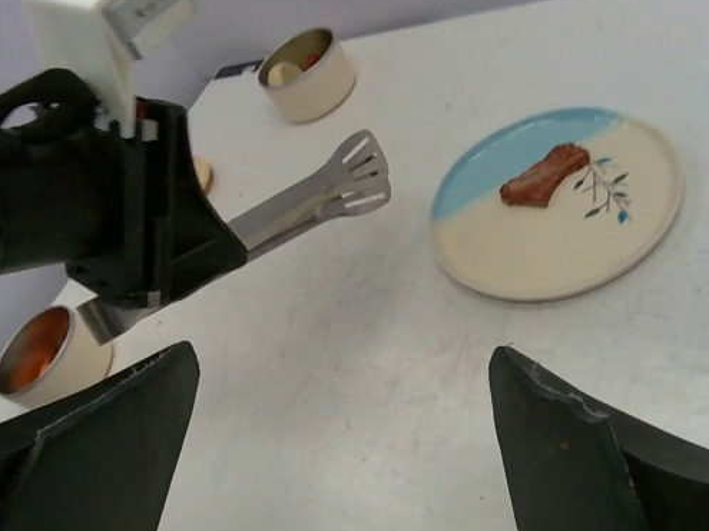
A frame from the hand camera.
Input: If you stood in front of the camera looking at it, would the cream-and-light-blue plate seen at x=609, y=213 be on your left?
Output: yes
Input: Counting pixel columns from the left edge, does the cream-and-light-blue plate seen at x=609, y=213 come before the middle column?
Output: no
